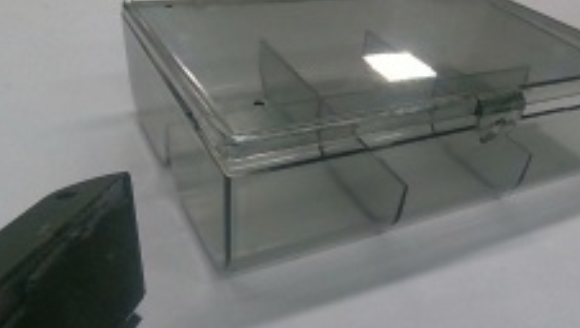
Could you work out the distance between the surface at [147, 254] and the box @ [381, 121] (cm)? Around 8.6 cm.
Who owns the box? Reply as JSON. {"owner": null, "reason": "can't tell from the photo"}
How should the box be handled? Grip it gently by its sides, so the plastic doesn't crack or scratch.
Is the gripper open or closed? Can't tell; only one dark finger shows
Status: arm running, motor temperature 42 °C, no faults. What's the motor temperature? 42 °C
